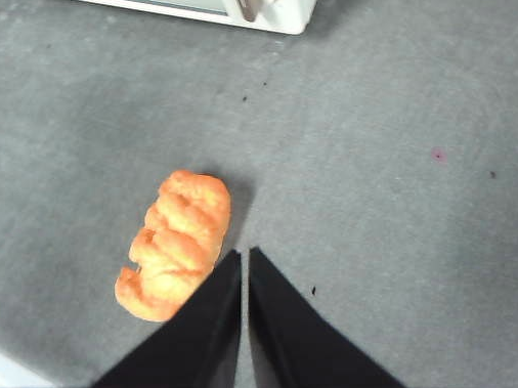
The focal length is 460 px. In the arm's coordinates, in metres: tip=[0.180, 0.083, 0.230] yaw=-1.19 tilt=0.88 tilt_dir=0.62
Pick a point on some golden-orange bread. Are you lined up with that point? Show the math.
Golden-orange bread: pixel (176, 247)
Spot straight below the gripper: (326, 340)
Error right in the picture ≈ -0.092 m
Error up in the picture ≈ 0.055 m
Picture right, in the arm's axes = (cos(yaw), sin(yaw)) = (cos(-1.19), sin(-1.19)) = (0.372, -0.928)
Picture up, in the arm's axes = (-sin(yaw), cos(yaw)) = (0.928, 0.372)
Move = error right · picture right + error up · picture up = -0.092 · (0.372, -0.928) + 0.055 · (0.928, 0.372) = (0.017, 0.106) m
Target = tip + move = (0.180, 0.083) + (0.017, 0.106) = (0.197, 0.189) m
Length of the move = √(0.017² + 0.106²) = 0.107 m
Lined up (within 0.02 m)? 0.107 ≥ 0.02, so no
